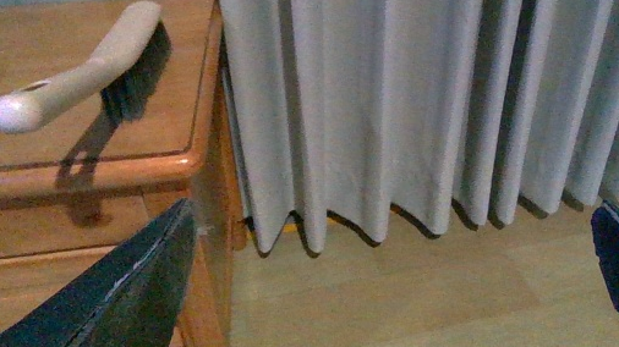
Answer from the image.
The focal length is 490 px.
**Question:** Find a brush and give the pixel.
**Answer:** column 96, row 73

